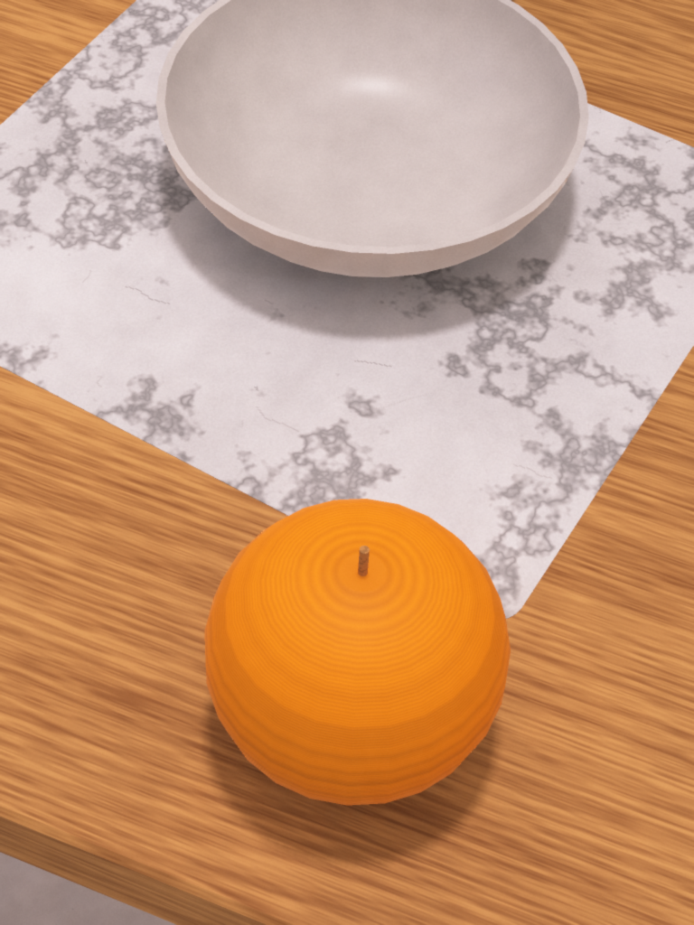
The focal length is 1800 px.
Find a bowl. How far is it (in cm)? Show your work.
Position in the image: (372, 126)
Endpoints: (164, 138), (585, 138)
Span in pixels = 585 - 164 = 421 px
Actual span ~ 14.2 cm
Depth = focal length * actual span / span in pixels = 1800 * 14.2 / 421 = 60.7 cm
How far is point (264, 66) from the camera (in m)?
0.662
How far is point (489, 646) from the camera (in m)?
0.465
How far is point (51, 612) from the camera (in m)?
0.536
